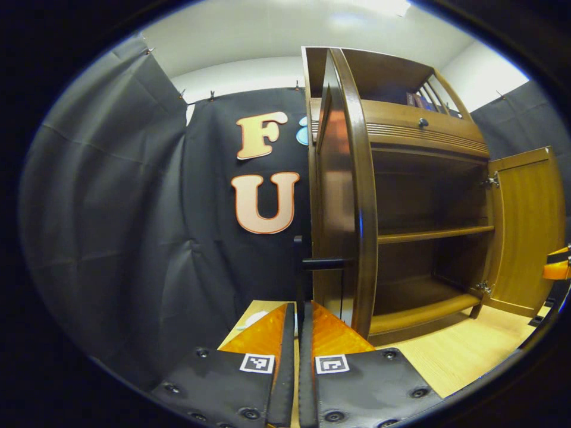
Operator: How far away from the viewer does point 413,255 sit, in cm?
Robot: Its depth is about 64.5 centimetres.
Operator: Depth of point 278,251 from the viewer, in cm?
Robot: It's 87.3 centimetres away.
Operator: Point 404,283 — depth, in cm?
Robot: That's 64.5 centimetres.
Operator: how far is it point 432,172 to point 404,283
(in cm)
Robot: Straight line: 52.8 centimetres.
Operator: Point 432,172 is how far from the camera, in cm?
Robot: About 51.6 centimetres.
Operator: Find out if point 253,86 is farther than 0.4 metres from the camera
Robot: Yes.
